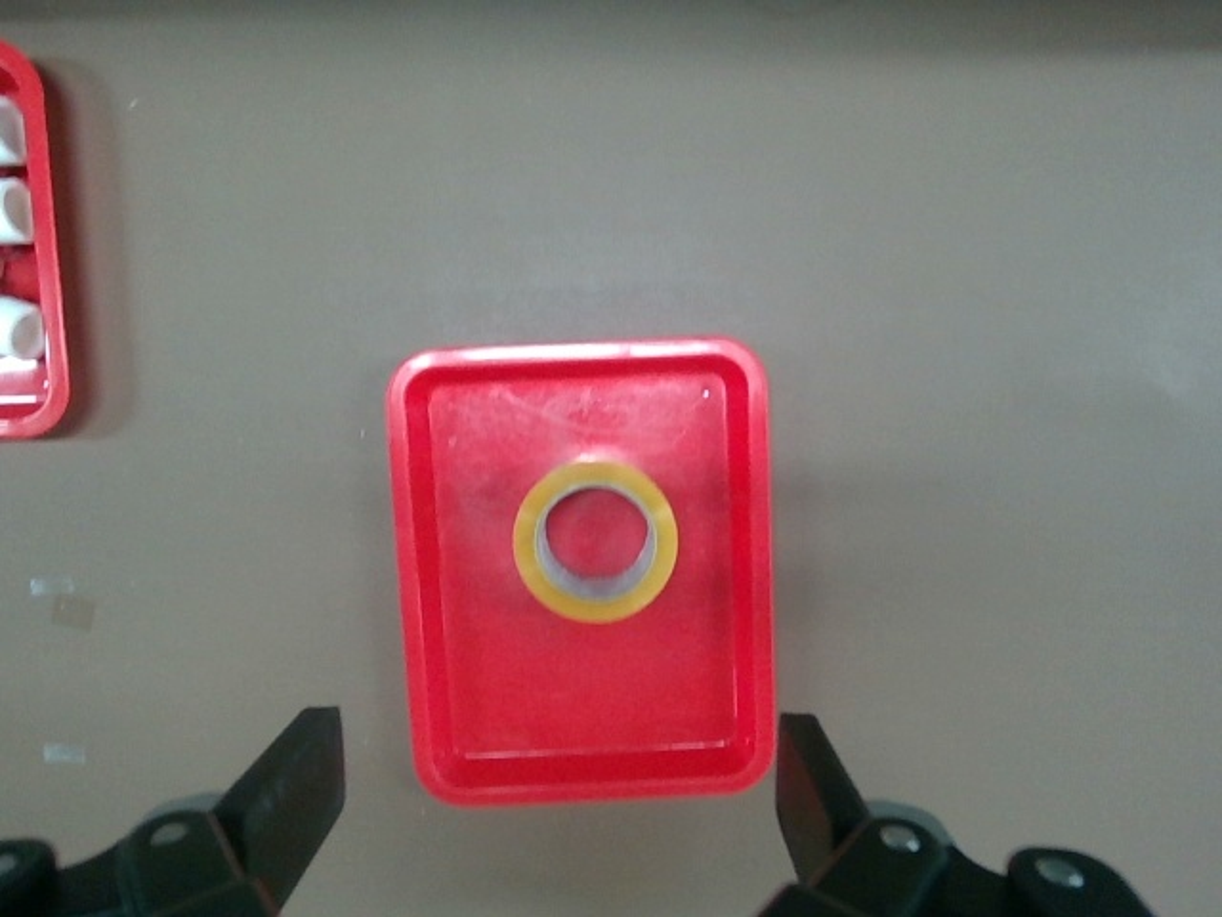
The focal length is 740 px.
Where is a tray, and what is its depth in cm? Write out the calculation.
Pixel: (459, 707)
Endpoints: (575, 344), (595, 800)
Size in the image = √((595 − 575)² + (800 − 344)²) = 456 px
Actual size ≈ 33.0 cm
Distance = focal length × actual size / size in the image = 740 × 33.0 / 456 = 53.6 cm
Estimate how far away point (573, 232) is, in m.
0.531
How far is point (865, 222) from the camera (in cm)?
53.3
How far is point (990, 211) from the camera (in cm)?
53.3
